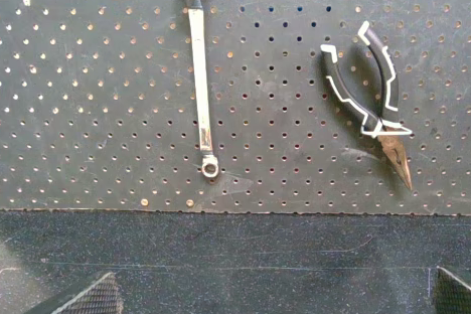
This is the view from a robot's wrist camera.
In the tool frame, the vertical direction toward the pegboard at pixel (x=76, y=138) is down.
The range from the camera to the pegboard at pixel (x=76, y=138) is 343 mm.
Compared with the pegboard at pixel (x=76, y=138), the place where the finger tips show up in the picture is lower.
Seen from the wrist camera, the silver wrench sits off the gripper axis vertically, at 67 mm up.
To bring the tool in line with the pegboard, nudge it left.
